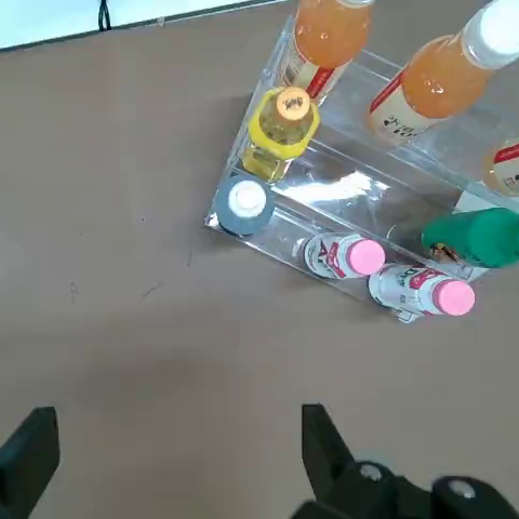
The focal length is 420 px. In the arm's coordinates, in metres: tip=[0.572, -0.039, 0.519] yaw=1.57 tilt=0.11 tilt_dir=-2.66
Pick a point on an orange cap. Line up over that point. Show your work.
Orange cap: at (293, 103)
Where the gripper would land: (219, 290)
Offset right in the picture: about 0.072 m
Offset up in the picture: about 0.182 m
Picture right, in the arm's axes = (cos(yaw), sin(yaw)) = (cos(1.57), sin(1.57)) = (0.001, 1.000)
Picture up, in the arm's axes = (-sin(yaw), cos(yaw)) = (-1.000, 0.001)
Move = offset right * picture right + offset up * picture up = 0.072 * (0.001, 1.000) + 0.182 * (-1.000, 0.001) = (-0.182, 0.072) m
Target = tip + move = (0.572, -0.039) + (-0.182, 0.072) = (0.390, 0.033) m
Length of the move = sqrt((-0.182)^2 + 0.072^2) = 0.196 m
Lined up to begin with (within 0.02 m)? 0.196 >= 0.02, so no
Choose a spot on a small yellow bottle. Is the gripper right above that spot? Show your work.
Small yellow bottle: at (283, 124)
Where the gripper would land: (219, 290)
Offset right in the picture: about 0.065 m
Offset up in the picture: about 0.168 m
Picture right, in the arm's axes = (cos(yaw), sin(yaw)) = (cos(1.57), sin(1.57)) = (0.001, 1.000)
Picture up, in the arm's axes = (-sin(yaw), cos(yaw)) = (-1.000, 0.001)
Move = offset right * picture right + offset up * picture up = 0.065 * (0.001, 1.000) + 0.168 * (-1.000, 0.001) = (-0.168, 0.065) m
Target = tip + move = (0.572, -0.039) + (-0.168, 0.065) = (0.404, 0.026) m
Length of the move = sqrt((-0.168)^2 + 0.065^2) = 0.180 m
Lined up (within 0.02 m)? 0.180 >= 0.02, so no
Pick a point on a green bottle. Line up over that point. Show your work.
Green bottle: at (492, 238)
Where the gripper would land: (219, 290)
Offset right in the picture: about 0.285 m
Offset up in the picture: about 0.070 m
Picture right, in the arm's axes = (cos(yaw), sin(yaw)) = (cos(1.57), sin(1.57)) = (0.001, 1.000)
Picture up, in the arm's axes = (-sin(yaw), cos(yaw)) = (-1.000, 0.001)
Move = offset right * picture right + offset up * picture up = 0.285 * (0.001, 1.000) + 0.070 * (-1.000, 0.001) = (-0.070, 0.285) m
Target = tip + move = (0.572, -0.039) + (-0.070, 0.285) = (0.502, 0.246) m
Length of the move = sqrt((-0.070)^2 + 0.285^2) = 0.293 m
Lined up to begin with (within 0.02 m)? 0.293 >= 0.02, so no
